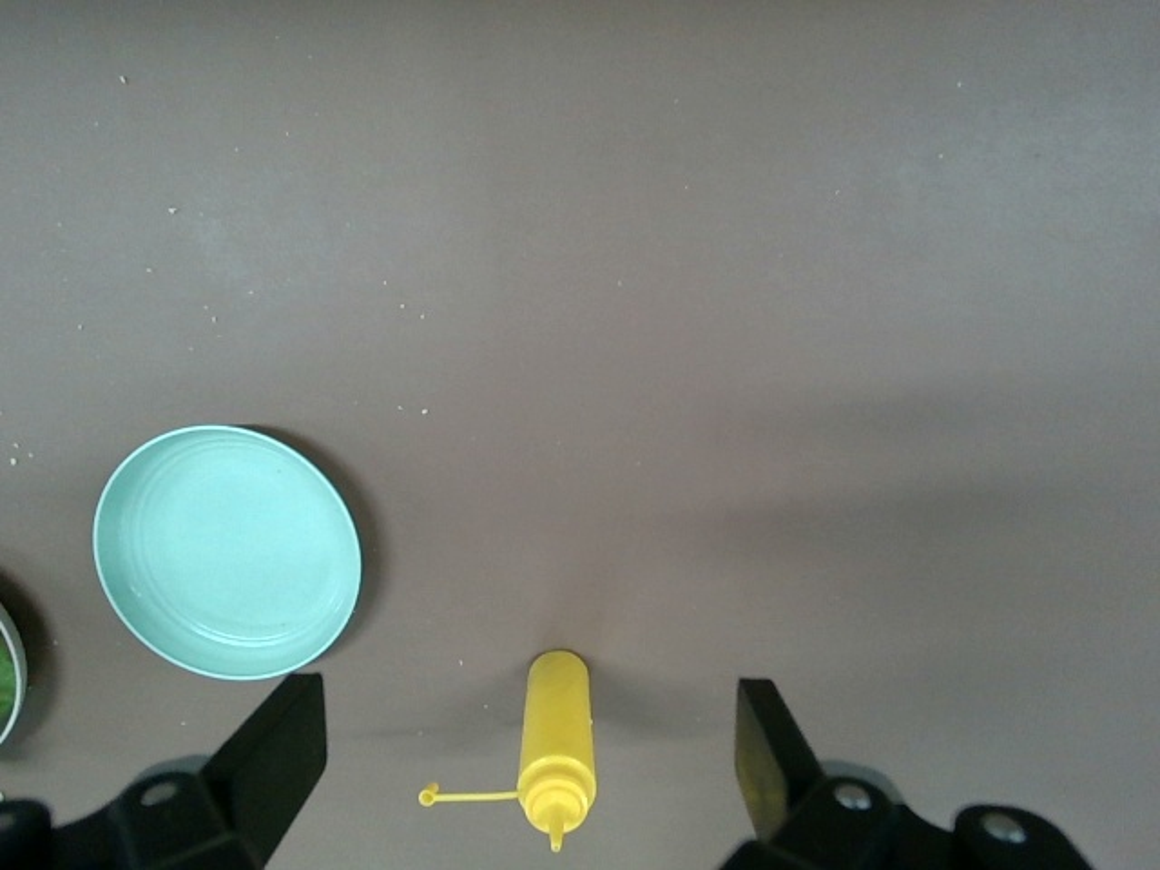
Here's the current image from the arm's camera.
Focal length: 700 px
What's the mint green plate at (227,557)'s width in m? 0.198 m
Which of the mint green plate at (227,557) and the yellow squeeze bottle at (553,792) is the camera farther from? the mint green plate
